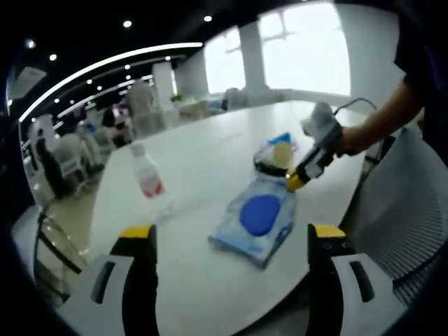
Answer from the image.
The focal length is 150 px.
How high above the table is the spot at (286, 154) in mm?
58 millimeters.

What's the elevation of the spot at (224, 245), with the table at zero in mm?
0 millimeters.

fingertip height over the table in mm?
132 millimeters.

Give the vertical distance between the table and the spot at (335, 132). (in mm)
155 millimeters.

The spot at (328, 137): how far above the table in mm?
145 millimeters.

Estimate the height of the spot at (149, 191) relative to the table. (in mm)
78 millimeters.

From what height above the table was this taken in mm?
236 millimeters.

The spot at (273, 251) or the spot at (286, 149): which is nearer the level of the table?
The spot at (273, 251).

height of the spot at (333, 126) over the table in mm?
165 millimeters.

